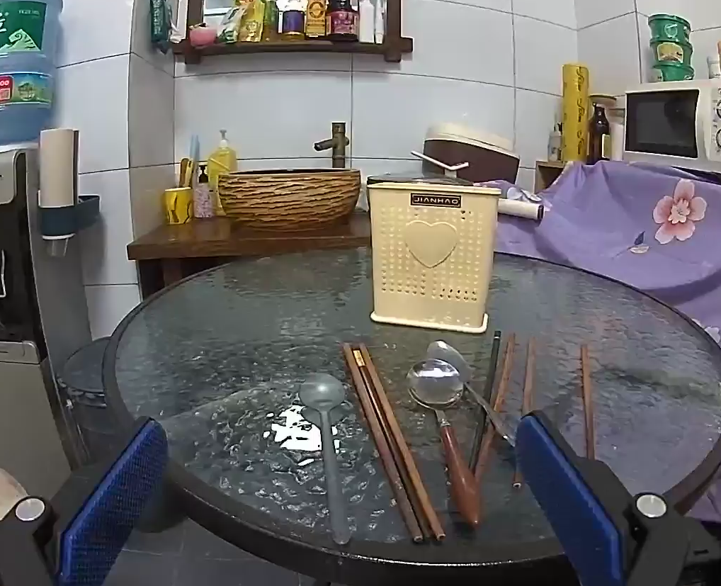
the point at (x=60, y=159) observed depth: 71.0 centimetres
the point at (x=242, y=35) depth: 115.1 centimetres
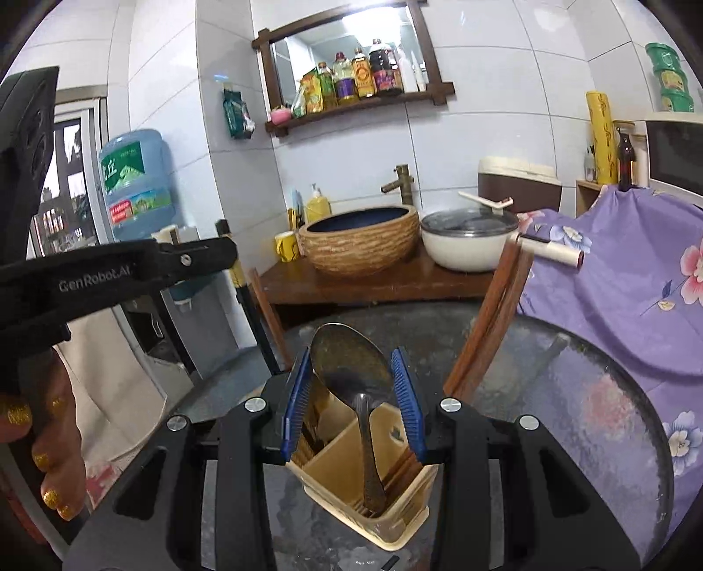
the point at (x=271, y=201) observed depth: 106.8 centimetres
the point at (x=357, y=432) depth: 17.8 centimetres
